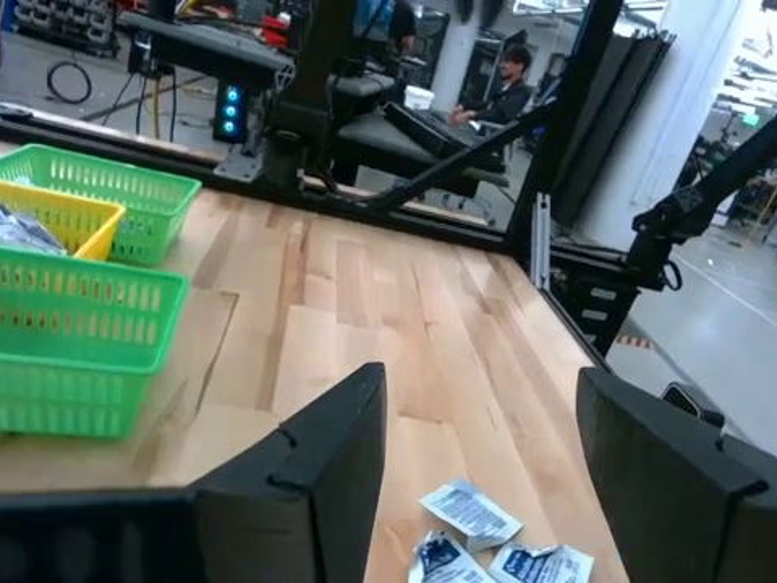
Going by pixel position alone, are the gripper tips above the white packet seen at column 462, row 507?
yes
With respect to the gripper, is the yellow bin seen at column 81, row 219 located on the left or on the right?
left
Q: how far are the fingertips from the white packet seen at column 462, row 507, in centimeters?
~23.2 centimetres
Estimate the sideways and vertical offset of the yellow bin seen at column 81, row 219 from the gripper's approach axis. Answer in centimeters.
30.2 centimetres left, 3.0 centimetres down
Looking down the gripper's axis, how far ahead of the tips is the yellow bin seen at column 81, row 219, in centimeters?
~31.9 centimetres
